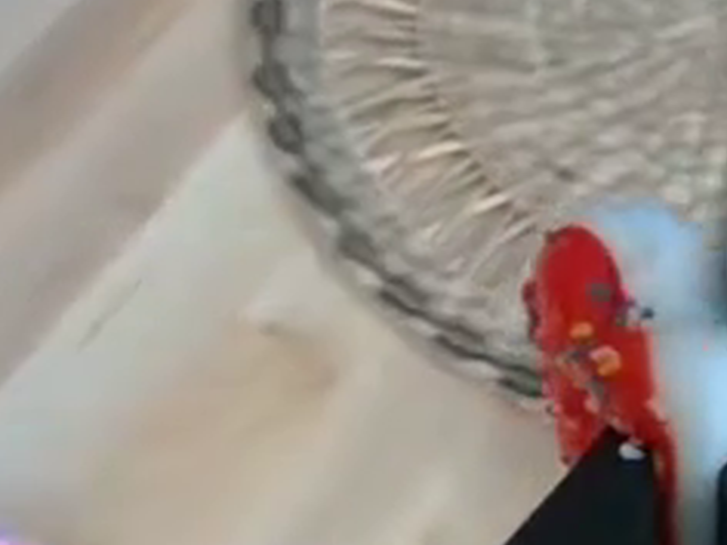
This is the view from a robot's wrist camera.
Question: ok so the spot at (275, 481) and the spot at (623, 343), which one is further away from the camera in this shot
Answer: the spot at (275, 481)

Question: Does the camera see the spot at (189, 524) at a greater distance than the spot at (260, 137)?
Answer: No

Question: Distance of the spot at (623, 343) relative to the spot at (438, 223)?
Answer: Close to 26.6 centimeters.

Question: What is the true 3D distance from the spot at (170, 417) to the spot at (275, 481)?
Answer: Roughly 4.0 centimeters.

